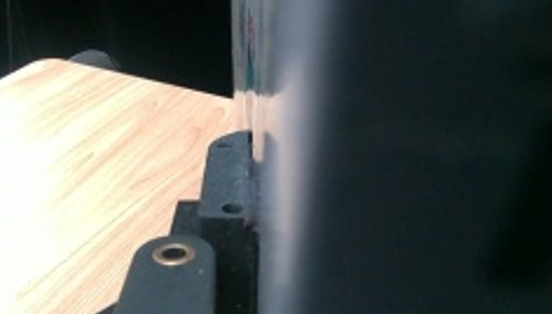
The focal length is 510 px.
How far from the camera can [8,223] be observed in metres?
0.344

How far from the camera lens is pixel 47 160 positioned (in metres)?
0.407

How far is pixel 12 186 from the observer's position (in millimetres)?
378

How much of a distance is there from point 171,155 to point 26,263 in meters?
0.146

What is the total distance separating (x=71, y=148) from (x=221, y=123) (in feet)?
0.440

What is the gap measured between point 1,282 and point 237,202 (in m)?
0.270

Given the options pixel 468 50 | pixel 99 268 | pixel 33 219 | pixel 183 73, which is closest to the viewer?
pixel 468 50

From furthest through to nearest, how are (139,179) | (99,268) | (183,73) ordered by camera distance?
(183,73)
(139,179)
(99,268)

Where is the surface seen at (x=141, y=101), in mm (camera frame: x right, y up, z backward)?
(-134, 55, -495)

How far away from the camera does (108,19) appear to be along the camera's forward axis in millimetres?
1565

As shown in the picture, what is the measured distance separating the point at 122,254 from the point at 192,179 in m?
0.091

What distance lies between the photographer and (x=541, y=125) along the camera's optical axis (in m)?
0.042

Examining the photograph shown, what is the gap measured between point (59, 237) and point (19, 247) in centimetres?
2.6

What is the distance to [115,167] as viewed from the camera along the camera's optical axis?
40.3 centimetres

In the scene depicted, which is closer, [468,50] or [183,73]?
[468,50]

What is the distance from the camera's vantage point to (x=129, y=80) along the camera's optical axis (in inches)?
20.96

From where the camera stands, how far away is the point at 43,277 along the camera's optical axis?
308 mm

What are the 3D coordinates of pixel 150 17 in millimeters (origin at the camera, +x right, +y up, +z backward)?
(-381, 422, -1502)

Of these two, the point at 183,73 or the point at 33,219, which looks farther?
the point at 183,73

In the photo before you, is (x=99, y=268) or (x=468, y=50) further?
(x=99, y=268)

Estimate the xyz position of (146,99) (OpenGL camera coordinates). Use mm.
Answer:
(-130, 57, -498)

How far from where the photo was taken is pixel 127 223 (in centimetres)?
35.1

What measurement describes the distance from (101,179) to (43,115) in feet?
0.406
